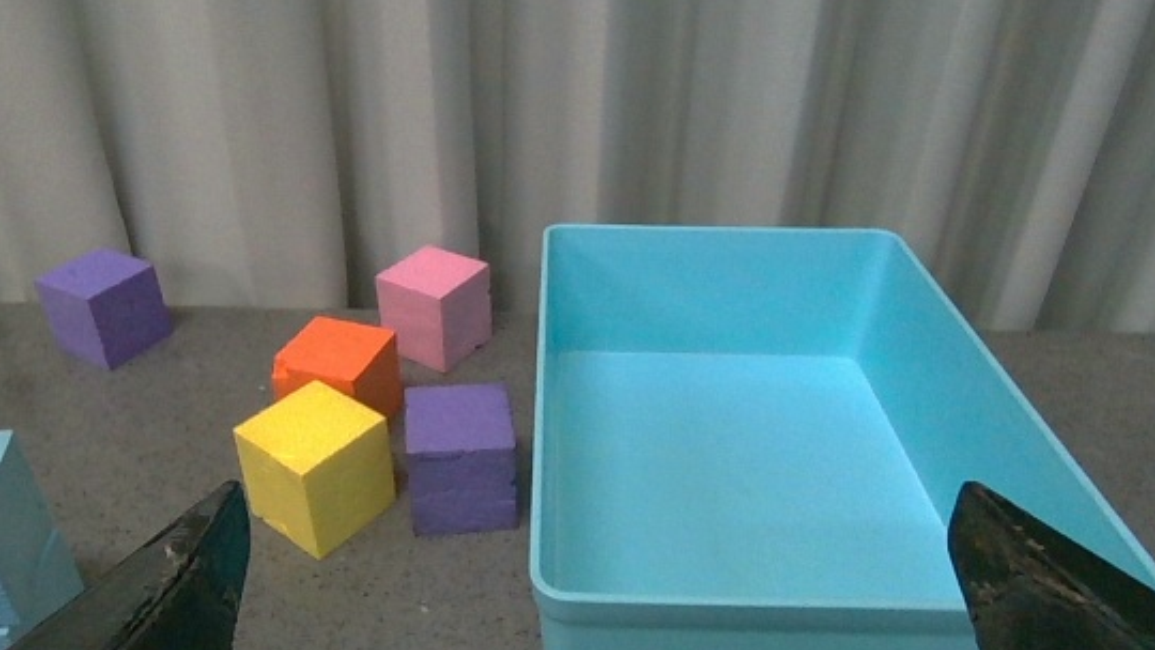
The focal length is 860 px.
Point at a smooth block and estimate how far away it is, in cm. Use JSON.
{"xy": [437, 291], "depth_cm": 59.0}
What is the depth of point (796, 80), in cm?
59.3
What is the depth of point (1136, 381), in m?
0.60
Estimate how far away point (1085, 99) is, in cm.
59.1
